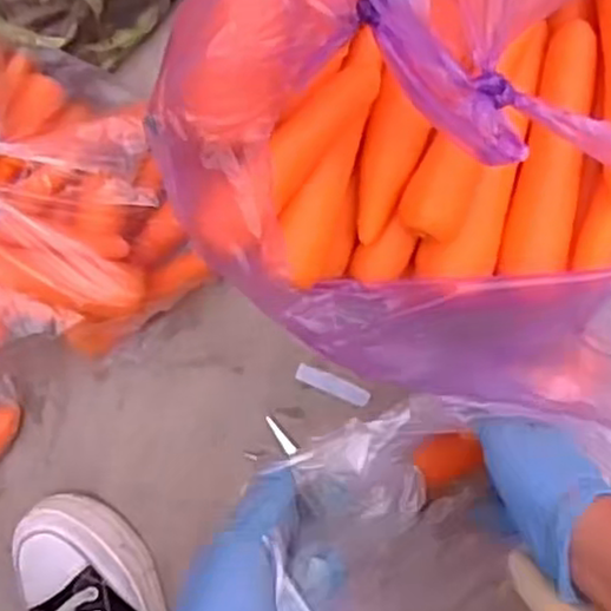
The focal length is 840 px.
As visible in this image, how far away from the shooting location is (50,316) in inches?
22.87

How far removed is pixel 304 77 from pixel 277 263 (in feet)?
0.263

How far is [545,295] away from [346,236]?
11.0 cm

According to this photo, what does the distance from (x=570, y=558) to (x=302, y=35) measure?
269 mm

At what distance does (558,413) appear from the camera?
46.7 cm

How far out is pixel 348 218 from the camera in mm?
430

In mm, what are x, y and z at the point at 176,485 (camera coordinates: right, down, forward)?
(-102, 141, 671)

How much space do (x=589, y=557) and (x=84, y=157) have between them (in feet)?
1.321

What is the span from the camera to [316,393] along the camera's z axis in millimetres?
657

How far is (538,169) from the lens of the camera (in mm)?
426

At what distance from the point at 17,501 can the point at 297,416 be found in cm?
25.3

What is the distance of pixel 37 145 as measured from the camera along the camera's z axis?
0.588 m

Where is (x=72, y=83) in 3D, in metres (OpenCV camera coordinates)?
(-0.175, -0.168, 0.636)

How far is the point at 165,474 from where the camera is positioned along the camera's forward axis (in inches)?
26.51

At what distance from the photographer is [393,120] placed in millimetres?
410

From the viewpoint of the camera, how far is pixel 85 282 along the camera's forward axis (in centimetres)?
58.3

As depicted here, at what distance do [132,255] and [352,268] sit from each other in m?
0.233

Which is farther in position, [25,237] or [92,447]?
[92,447]

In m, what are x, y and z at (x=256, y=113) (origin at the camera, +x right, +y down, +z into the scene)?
(-0.020, -0.080, 0.347)
